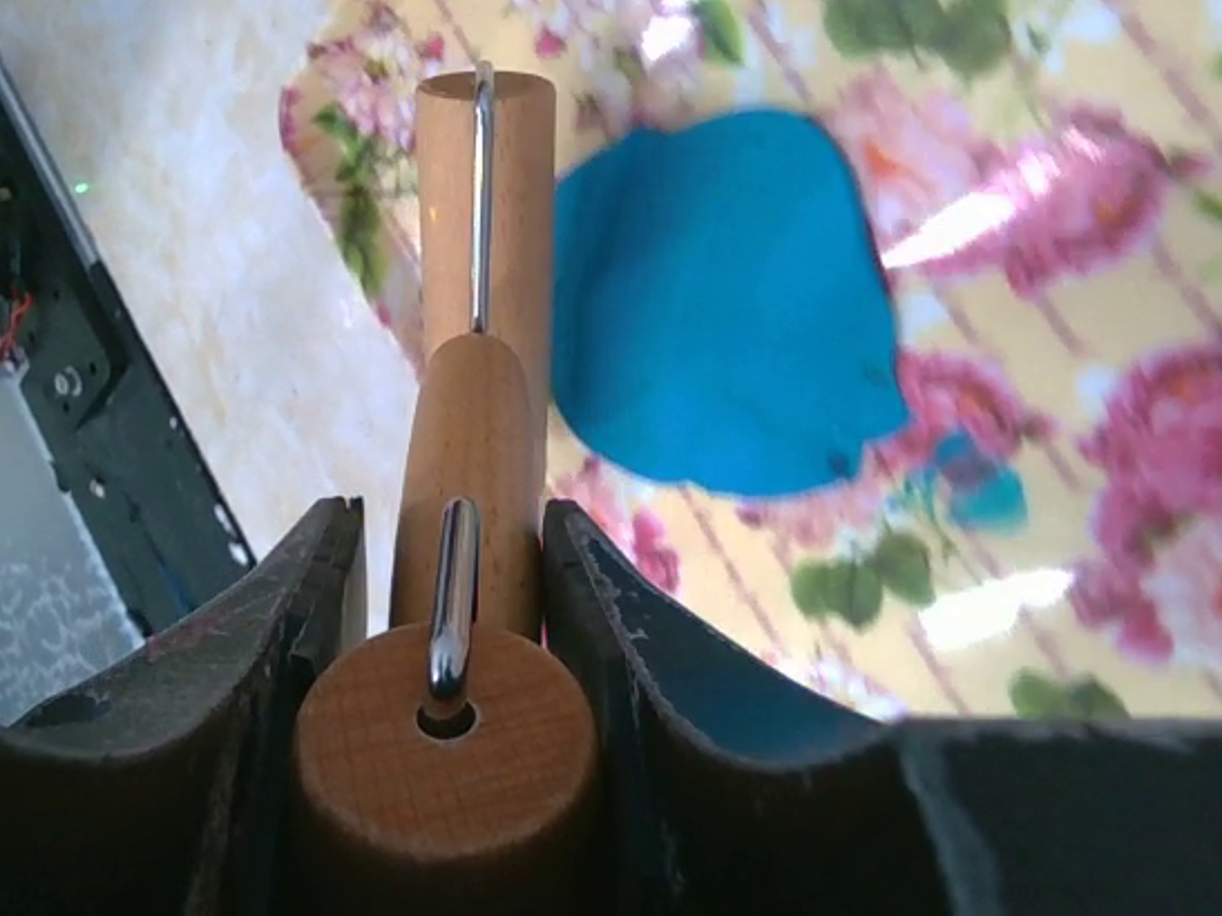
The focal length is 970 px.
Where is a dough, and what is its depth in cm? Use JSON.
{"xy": [718, 302], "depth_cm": 23.0}
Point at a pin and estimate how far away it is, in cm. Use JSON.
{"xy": [483, 202], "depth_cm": 19.1}
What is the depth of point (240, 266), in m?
0.365
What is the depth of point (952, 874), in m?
0.031
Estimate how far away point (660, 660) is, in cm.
8.4
